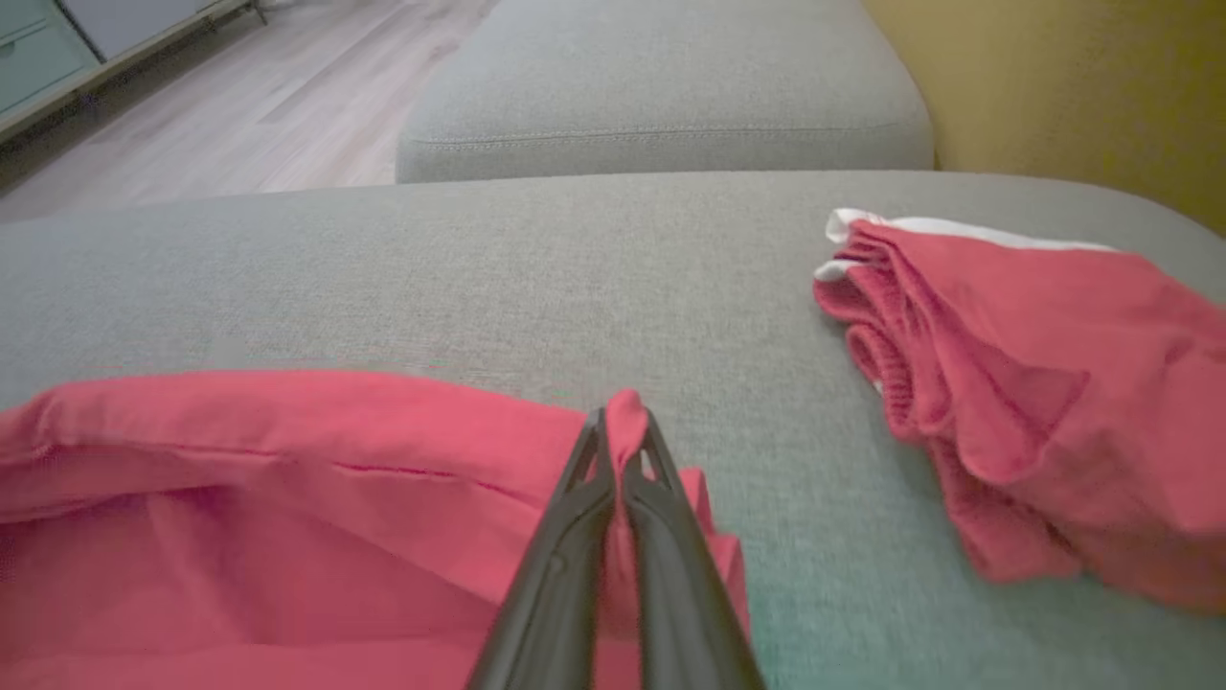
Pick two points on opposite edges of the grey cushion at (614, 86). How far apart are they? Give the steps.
Real size ≈ 49.7 cm
Opposite edges: (424, 91), (909, 79)
Size in pixels = √((909 - 424)² + (91 - 79)²) = 485 px
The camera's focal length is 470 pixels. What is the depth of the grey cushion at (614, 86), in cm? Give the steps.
Depth = focal length × real size / size in pixels = 470 × 49.7 / 485 = 48.2 cm
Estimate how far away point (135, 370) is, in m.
0.220
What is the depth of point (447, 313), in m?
0.225
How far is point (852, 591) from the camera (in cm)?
14.2
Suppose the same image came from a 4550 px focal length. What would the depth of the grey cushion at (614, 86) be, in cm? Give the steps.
Depth = focal length × real size / size in pixels = 4550 × 49.7 / 485 = 466.3 cm
